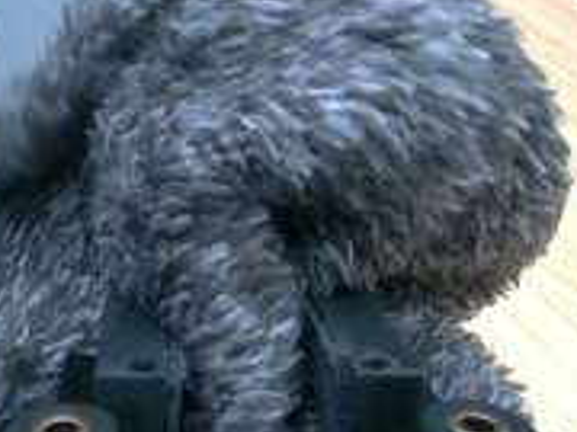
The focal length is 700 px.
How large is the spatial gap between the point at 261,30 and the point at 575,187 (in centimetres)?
33.4

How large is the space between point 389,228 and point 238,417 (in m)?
0.030

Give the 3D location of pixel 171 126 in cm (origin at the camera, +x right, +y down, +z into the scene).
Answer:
(-1.5, -1.1, 8.5)

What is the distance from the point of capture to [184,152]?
0.084 m

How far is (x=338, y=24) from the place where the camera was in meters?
0.089

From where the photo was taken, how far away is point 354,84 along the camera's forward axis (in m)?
0.086

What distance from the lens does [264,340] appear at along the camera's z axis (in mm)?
83

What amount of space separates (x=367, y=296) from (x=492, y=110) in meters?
0.027

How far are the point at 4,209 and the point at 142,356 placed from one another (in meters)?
0.036

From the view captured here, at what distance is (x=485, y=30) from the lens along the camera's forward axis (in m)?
0.091

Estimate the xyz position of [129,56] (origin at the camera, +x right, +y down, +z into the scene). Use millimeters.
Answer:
(-21, -21, 91)

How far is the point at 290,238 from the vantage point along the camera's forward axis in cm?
9.1

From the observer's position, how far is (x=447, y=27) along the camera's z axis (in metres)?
0.090

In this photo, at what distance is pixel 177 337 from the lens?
3.26 inches

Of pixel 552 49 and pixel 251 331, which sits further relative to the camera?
pixel 552 49

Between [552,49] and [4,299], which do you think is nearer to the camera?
[4,299]

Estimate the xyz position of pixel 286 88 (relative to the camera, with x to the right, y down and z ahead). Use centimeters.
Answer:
(-0.1, -1.5, 8.5)

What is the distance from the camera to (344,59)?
8.7cm
